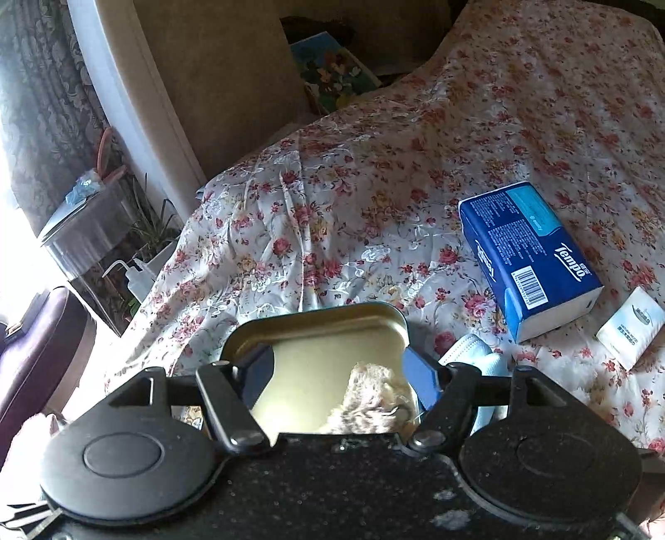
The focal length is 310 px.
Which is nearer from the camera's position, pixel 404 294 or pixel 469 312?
pixel 469 312

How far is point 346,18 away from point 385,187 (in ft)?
3.11

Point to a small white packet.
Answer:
[630, 328]

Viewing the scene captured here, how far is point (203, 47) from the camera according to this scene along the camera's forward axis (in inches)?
17.14

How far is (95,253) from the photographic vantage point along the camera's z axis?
2.038 ft

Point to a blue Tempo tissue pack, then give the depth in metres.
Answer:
[528,258], 0.245 metres

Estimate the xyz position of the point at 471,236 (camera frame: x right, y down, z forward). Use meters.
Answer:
(0.144, -0.040, 0.319)

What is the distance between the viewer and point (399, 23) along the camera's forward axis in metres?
0.84

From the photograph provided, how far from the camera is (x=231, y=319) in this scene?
385 millimetres

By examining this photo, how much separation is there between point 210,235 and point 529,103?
66.4 cm

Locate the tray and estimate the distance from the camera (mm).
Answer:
[316,320], 330 mm

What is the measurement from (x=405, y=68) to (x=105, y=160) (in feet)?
3.26

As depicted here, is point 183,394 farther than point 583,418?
Yes

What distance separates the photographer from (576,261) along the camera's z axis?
8.77 inches

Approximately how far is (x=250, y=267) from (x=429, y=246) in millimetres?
242

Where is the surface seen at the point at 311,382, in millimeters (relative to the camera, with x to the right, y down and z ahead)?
(-30, 109, 297)

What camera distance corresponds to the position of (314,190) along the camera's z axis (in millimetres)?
402

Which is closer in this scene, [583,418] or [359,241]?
[583,418]

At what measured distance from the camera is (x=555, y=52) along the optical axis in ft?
1.62

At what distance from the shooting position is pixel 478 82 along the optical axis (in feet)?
1.77
